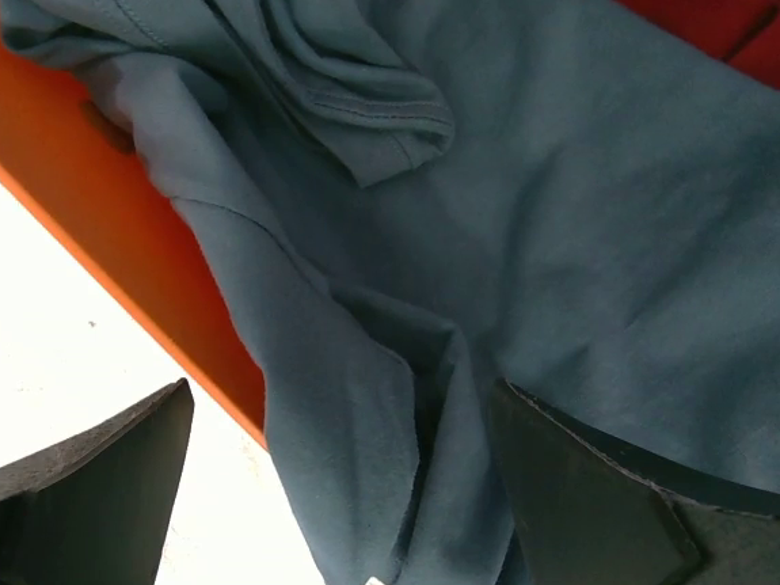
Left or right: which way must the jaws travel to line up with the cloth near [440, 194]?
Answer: Right.
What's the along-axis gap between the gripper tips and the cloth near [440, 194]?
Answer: 0.103 m.
